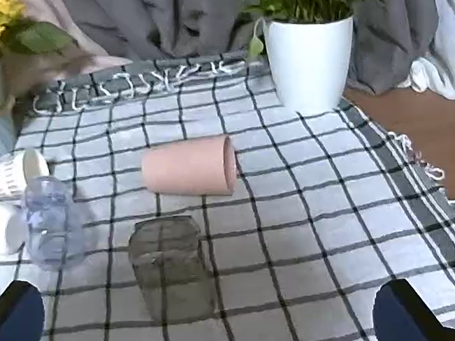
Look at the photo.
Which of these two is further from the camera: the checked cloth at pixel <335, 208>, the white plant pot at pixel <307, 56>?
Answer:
white plant pot
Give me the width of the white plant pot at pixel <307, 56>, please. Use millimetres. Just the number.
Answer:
123
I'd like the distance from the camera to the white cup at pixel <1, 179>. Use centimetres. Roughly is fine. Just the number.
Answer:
56
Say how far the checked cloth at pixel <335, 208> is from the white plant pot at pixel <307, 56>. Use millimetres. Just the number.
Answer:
237
